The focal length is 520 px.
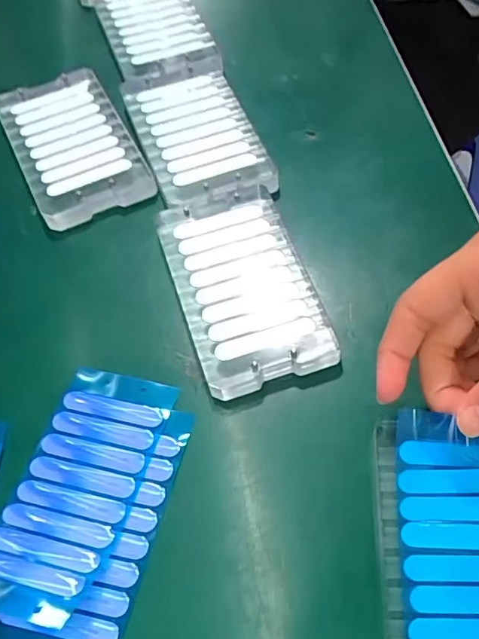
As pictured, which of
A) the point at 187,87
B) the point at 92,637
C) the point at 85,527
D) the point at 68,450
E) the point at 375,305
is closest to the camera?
the point at 92,637

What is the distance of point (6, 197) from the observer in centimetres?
35.1

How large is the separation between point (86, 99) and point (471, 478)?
338 millimetres

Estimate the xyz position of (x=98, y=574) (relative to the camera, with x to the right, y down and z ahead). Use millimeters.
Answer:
(-60, 109, 211)

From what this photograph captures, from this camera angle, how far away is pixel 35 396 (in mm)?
271

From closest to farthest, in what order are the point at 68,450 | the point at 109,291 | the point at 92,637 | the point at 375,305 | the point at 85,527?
the point at 92,637 → the point at 85,527 → the point at 68,450 → the point at 375,305 → the point at 109,291

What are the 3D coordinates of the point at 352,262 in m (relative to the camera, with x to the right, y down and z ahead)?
(0.064, -0.029, 0.290)

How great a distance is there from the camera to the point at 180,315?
282 millimetres

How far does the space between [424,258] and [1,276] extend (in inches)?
9.48

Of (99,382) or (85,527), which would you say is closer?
(85,527)

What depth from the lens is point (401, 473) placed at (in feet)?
0.69

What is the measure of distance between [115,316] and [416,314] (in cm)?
16.4

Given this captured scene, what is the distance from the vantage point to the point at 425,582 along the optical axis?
7.20 inches

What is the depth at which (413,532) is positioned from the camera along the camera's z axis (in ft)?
0.64

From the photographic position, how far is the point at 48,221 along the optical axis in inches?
13.02

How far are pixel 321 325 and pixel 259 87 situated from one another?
0.20 m

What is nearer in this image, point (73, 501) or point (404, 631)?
point (404, 631)

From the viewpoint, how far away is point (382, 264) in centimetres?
29.1

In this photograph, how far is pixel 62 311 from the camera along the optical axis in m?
0.30

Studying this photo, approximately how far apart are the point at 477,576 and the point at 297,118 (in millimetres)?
304

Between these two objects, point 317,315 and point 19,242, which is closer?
point 317,315

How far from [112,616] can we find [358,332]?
0.18 m

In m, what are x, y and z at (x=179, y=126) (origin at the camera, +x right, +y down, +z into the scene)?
(-0.034, -0.116, 0.360)
